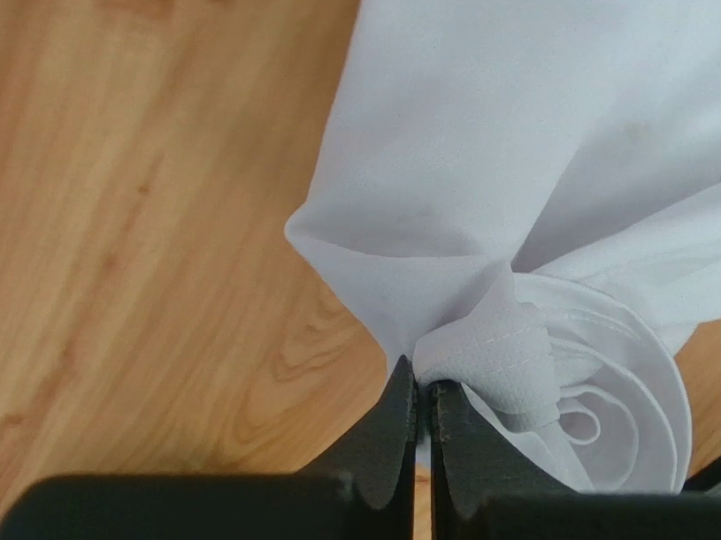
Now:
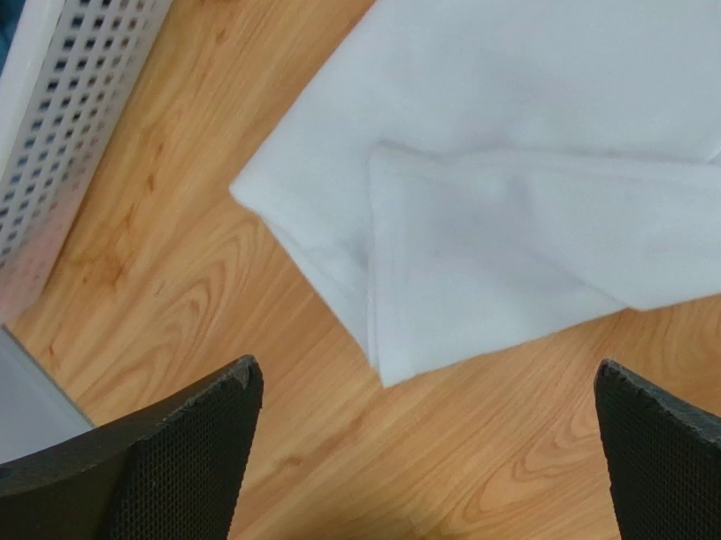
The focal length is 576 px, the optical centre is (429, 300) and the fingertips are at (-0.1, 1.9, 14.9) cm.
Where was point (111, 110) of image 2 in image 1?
out of view
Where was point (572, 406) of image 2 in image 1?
[314, 275]
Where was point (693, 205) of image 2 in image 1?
out of view
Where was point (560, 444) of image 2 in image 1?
[316, 325]
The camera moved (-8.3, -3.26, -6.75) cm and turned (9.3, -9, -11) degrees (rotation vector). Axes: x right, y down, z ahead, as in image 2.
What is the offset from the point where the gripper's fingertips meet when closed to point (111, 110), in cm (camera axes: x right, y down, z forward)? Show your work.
In image 1: out of view, so can't triangulate
Estimated depth ≈ 31.2 cm
Right of the camera ≈ -17.4 cm
Down from the camera ≈ -10.4 cm
Offset = (right, down, depth) - fingertips = (-17.4, -10.4, 31.2) - (-0.1, 1.9, 14.9) = (-17.3, -12.3, 16.3) cm
Between the fingers? no
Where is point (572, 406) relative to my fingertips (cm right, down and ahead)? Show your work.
In image 1: (314, 275)
Lens distortion: small
With the camera's turn undone = (314, 275) rotated by (-9.3, 9, 11) degrees = (403, 355)
Disparity in x = 403 - 572 = -169 px
Pixels from centre = 403 - 429 = -26 px
Depth = (focal length · move right - pixels from centre · move ahead) / disparity = (576 · (-8.3) - (-26) · (-6.75)) / (-169) = (-4780.8 - 175.5) / (-169) = -4956.3 / (-169) = 29.3 cm
Right of the camera = (x - centre x) · depth / focal length = (572 - 429) · 29.3 / 576 = 7.3 cm
Down from the camera = (y - centre y) · depth / focal length = (406 - 300) · 29.3 / 576 = 5.4 cm
Offset = (right, down, depth) - fingertips = (7.3, 5.4, 29.3) - (-0.1, 1.9, 14.9) = (7.4, 3.5, 14.4) cm
Between the fingers? no
